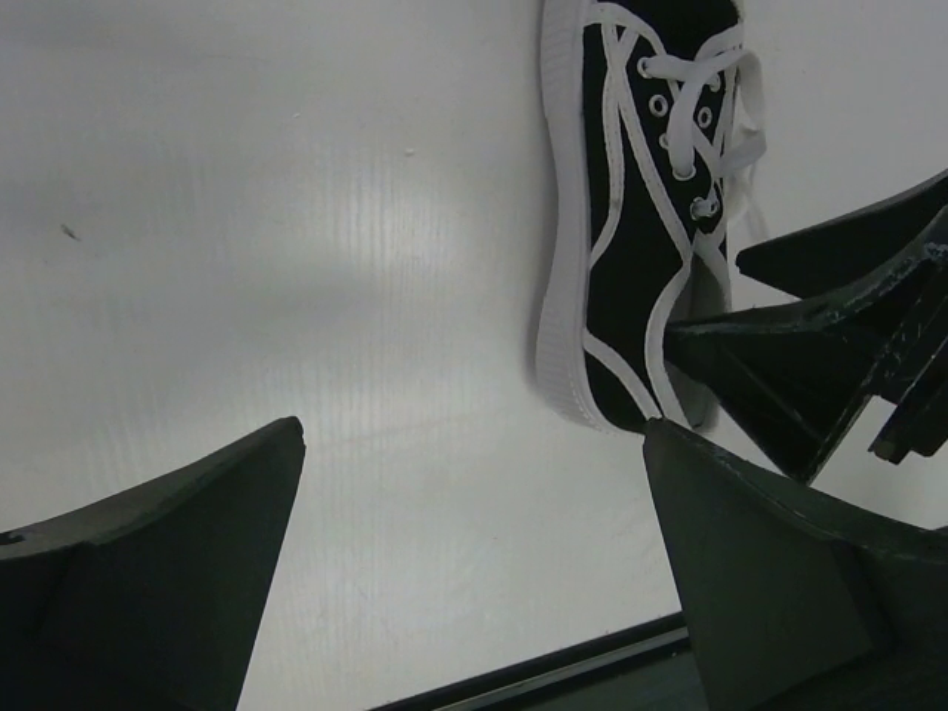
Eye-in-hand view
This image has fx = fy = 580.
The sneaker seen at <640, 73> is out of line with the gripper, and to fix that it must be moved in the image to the left.
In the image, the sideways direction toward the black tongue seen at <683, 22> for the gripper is right.
